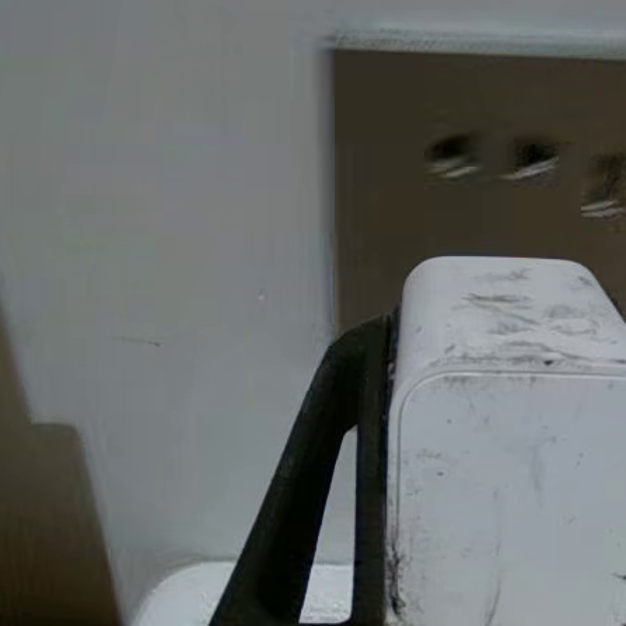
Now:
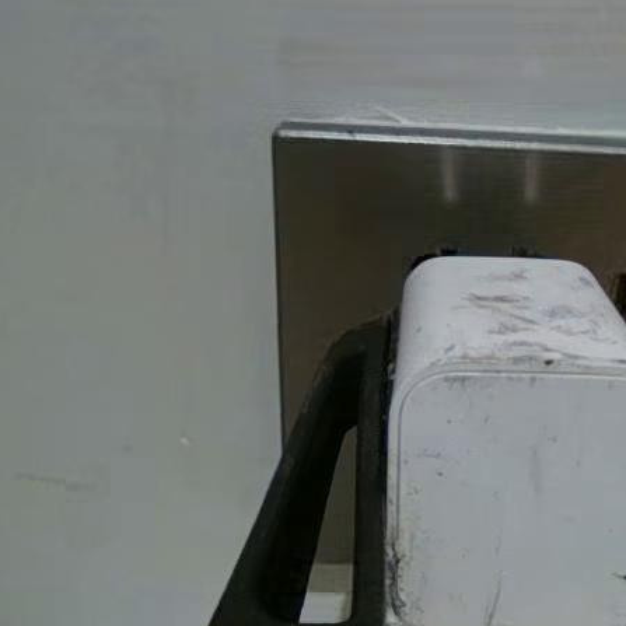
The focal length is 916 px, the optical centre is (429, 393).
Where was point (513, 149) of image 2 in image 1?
[512, 56]
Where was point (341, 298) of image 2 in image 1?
[375, 179]
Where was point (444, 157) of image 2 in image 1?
[458, 64]
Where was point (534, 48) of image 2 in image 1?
out of view
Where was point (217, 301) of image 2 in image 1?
[276, 184]
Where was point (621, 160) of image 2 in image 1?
[598, 61]
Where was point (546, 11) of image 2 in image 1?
out of view
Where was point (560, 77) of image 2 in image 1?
out of view
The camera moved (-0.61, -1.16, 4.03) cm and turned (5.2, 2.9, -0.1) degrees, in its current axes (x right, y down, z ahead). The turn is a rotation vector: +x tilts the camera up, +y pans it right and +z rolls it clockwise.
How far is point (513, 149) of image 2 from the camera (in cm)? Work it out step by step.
In image 1: (512, 56)
Lens distortion: small
With the camera's turn undone = (512, 56) rotated by (-5.2, -2.9, 0.1) degrees = (464, 149)
Disparity in x = 464 − 513 = -49 px
Pixels from centre = 464 − 429 = 35 px
Depth = (focal length × move right − pixels from centre × move ahead) ÷ disparity = (916 × (-0.61) − 35 × 4.03) ÷ (-49) = (-558.76 − 141.05) ÷ (-49) = -699.81 ÷ (-49) = 14.3 cm
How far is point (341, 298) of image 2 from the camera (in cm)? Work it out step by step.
In image 1: (375, 179)
Lens distortion: small
With the camera's turn undone = (375, 179) rotated by (-5.2, -2.9, 0.1) degrees = (330, 264)
Disparity in y = 264 − 298 = -34 px
Pixels from centre = 264 − 393 = -129 px
Depth = (focal length × move down − pixels from centre × move ahead) ÷ disparity = (916 × (-1.16) − (-129) × 4.03) ÷ (-34) = (-1062.56 − (-519.87)) ÷ (-34) = -542.69 ÷ (-34) = 16.0 cm
